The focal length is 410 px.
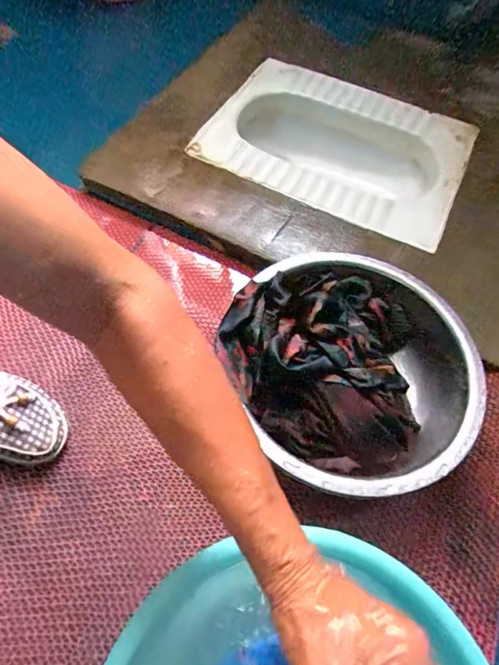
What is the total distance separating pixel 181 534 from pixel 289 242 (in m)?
0.462

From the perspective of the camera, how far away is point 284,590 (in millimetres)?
245

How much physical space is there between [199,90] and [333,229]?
0.326 metres

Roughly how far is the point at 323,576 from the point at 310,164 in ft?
2.784

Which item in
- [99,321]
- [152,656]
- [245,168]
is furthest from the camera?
[245,168]

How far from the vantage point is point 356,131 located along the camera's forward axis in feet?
2.882

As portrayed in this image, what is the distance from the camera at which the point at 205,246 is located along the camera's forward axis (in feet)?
2.311

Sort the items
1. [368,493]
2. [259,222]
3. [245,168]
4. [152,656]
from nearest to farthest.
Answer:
[152,656], [368,493], [259,222], [245,168]

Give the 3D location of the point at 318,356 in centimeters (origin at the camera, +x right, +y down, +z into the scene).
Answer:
(8.1, 2.8, 48.0)

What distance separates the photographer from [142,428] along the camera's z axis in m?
0.540

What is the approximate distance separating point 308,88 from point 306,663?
0.969 m

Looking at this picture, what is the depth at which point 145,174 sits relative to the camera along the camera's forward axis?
71.6 centimetres

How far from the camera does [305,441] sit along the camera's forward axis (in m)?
0.455

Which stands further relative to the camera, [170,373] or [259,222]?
[259,222]

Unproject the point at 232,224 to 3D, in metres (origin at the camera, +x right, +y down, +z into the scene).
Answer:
(-0.029, -0.183, 0.693)

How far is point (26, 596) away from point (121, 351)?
1.182 ft

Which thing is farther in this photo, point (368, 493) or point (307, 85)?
point (307, 85)

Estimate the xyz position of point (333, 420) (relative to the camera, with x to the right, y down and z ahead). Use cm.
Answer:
(9.5, 9.9, 45.9)

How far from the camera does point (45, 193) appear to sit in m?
0.234

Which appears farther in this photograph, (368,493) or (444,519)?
(444,519)

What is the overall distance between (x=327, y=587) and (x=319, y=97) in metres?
0.902

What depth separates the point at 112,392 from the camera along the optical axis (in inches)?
22.14

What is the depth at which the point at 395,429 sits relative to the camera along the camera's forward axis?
46.6 centimetres
